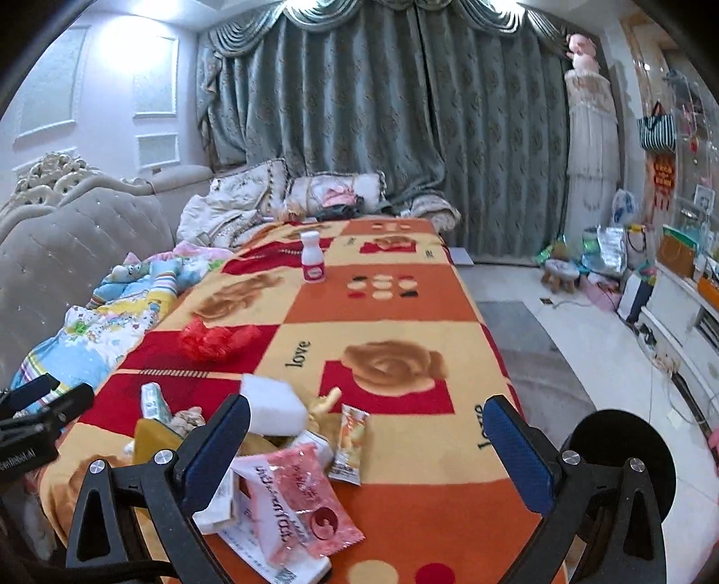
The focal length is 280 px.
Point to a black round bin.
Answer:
(625, 454)

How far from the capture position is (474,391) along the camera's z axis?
301mm

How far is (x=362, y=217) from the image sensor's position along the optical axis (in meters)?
1.473

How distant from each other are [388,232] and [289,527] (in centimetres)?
89.2

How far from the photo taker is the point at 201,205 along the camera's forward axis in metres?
1.576

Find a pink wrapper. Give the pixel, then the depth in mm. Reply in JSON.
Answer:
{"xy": [306, 499], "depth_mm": 168}

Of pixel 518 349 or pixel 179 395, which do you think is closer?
pixel 179 395

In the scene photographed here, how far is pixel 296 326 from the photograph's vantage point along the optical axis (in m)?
0.443

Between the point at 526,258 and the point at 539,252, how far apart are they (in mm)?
169

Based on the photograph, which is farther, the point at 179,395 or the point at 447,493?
the point at 179,395

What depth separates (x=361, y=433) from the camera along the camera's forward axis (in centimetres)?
25.2

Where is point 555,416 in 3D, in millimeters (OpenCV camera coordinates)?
(672, 338, 750)

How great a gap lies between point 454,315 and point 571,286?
1.622 meters

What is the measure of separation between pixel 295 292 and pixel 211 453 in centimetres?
49.5

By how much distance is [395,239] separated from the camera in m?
0.808

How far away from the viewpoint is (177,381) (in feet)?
1.098

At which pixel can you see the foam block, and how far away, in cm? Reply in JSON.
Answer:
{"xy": [274, 411], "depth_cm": 22.7}

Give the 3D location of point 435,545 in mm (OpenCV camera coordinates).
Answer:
(59, 179, 160)

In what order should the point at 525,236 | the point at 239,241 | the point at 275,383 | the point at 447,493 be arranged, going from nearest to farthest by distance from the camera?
the point at 447,493, the point at 275,383, the point at 239,241, the point at 525,236

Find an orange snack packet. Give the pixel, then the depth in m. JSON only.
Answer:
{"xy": [351, 445], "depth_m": 0.236}

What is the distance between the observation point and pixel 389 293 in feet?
1.714
